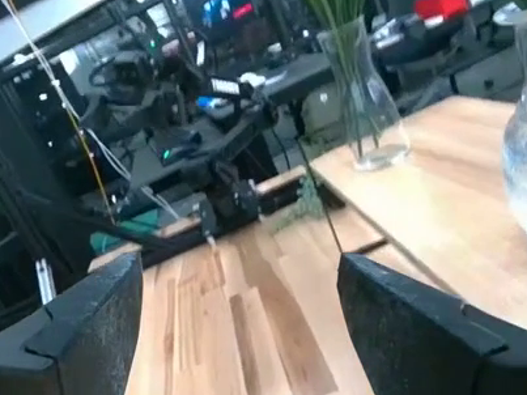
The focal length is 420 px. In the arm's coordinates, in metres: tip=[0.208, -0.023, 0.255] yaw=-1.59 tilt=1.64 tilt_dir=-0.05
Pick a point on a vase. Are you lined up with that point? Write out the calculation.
Vase: pixel (369, 120)
Going straight down, the gripper lands: below the picture
Error right in the picture ≈ 0.133 m
Error up in the picture ≈ 0.319 m
Picture right, in the arm's axes = (cos(yaw), sin(yaw)) = (cos(-1.59), sin(-1.59)) = (-0.019, -1.000)
Picture up, in the arm's axes = (-sin(yaw), cos(yaw)) = (1.000, -0.019)
Move = error right * picture right + error up * picture up = 0.133 * (-0.019, -1.000) + 0.319 * (1.000, -0.019) = (0.316, -0.139) m
Goal = tip + move = (0.208, -0.023) + (0.316, -0.139) = (0.524, -0.162) m
Length of the move = sqrt(0.316^2 + (-0.139)^2) = 0.345 m
Lined up (within 0.02 m)? 0.345 >= 0.02, so no
